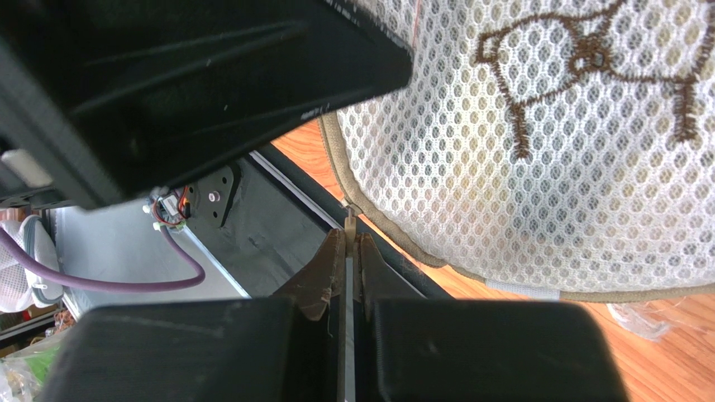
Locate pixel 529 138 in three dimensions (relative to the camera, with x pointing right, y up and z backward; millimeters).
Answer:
(50, 17, -101)

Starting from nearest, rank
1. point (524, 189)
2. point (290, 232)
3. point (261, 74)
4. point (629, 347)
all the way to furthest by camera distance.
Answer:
1. point (261, 74)
2. point (524, 189)
3. point (629, 347)
4. point (290, 232)

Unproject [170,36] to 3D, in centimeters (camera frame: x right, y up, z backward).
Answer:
(-3.6, 3.2, -7.0)

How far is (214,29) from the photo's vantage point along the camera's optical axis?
0.237 ft

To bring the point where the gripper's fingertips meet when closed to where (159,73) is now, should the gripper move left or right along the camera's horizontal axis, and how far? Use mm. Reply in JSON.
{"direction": "left", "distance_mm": 36}

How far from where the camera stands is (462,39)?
10.1 centimetres

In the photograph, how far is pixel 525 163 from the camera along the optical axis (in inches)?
4.10

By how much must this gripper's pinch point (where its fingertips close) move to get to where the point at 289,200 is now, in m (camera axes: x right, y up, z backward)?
(-0.051, 0.017, -0.142)

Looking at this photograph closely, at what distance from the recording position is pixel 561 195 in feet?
0.335

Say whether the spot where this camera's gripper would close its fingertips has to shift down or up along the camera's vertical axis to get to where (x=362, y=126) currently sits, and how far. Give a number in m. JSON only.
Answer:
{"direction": "up", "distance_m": 0.042}

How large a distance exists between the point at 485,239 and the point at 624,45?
0.212 ft

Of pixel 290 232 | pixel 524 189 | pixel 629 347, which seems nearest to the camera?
pixel 524 189

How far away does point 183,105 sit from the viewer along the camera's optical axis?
81 mm

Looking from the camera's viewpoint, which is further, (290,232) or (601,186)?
(290,232)

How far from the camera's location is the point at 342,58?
0.283 ft

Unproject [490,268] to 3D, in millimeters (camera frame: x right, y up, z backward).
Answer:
(48, -24, -124)

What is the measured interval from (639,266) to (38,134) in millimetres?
142

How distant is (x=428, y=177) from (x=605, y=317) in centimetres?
13.7

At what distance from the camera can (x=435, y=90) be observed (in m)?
0.109

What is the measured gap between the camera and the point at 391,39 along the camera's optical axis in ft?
0.288

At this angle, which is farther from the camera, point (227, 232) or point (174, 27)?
point (227, 232)

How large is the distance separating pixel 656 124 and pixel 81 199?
13.0cm

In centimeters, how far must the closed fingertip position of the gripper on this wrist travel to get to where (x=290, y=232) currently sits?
15.9

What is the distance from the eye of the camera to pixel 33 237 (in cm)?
62.4

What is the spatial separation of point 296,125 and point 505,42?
60mm

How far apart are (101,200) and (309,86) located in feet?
0.170

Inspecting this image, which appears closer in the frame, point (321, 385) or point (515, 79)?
point (321, 385)
